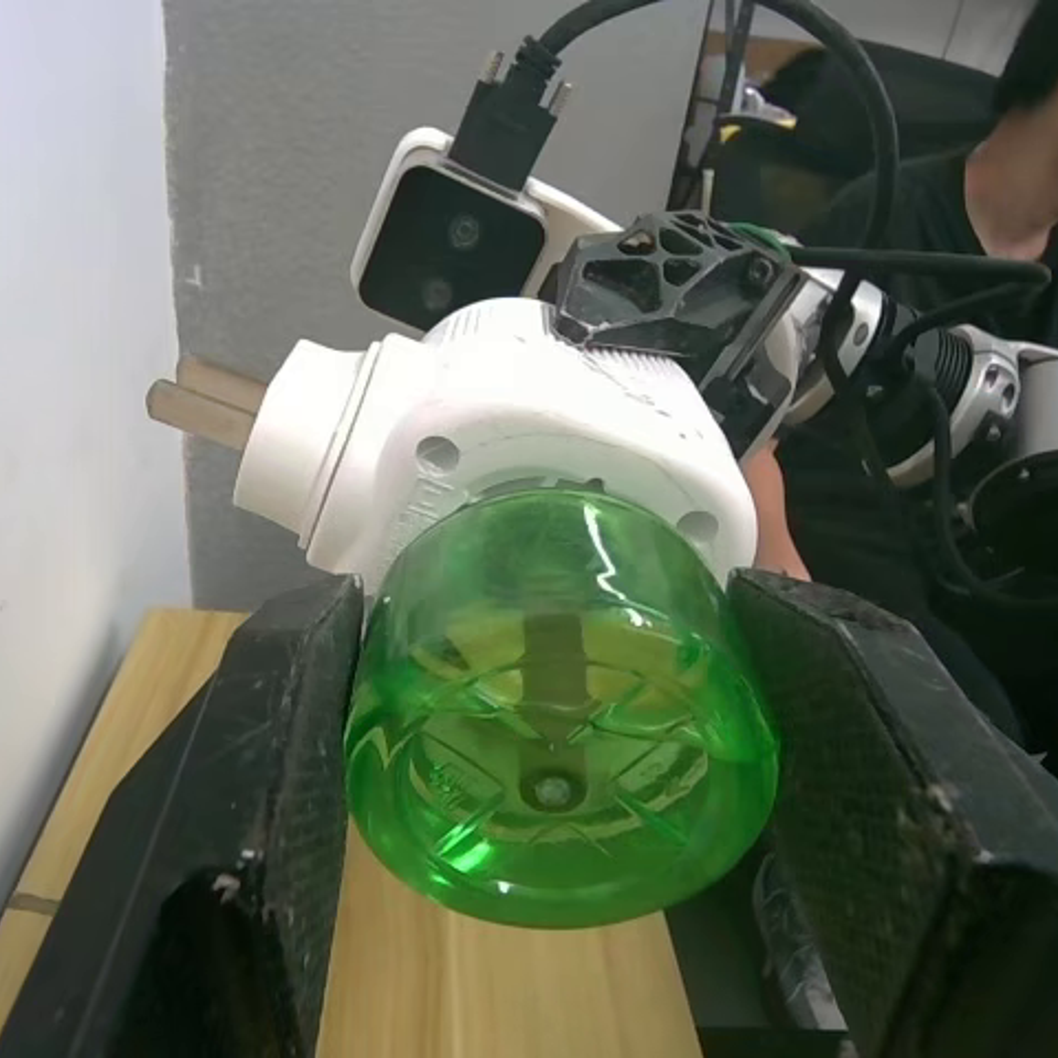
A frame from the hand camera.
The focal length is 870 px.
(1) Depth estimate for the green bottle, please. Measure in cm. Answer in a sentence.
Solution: The camera is separated from the green bottle by 8.4 centimeters.
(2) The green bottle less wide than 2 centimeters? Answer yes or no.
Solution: No
